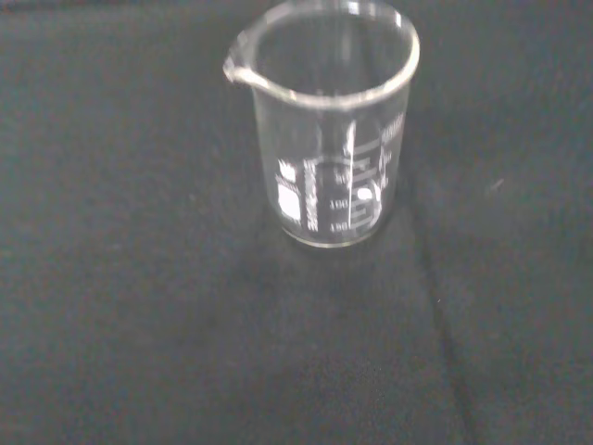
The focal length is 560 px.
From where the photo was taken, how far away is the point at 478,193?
302 mm

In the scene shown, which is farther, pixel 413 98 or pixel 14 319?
pixel 413 98

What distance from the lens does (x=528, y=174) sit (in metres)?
0.31

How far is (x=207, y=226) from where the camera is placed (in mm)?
298

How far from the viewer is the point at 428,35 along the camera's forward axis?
383 millimetres

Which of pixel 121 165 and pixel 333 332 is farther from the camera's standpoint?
pixel 121 165

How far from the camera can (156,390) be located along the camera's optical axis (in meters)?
0.25

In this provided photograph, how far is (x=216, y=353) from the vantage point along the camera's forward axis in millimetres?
255

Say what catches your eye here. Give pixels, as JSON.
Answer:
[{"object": "beaker", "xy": [327, 129]}]

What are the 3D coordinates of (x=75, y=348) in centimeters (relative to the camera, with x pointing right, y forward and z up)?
(-10.2, 26.0, -5.7)

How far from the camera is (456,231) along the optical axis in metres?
0.29

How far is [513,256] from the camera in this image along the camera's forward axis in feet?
0.91

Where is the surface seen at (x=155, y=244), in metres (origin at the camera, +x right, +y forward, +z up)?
(-0.074, 0.293, -0.011)

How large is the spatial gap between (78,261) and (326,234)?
0.415 ft

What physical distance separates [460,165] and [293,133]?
123mm

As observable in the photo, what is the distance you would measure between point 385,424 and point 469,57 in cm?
24.3

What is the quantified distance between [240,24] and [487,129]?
0.19 metres
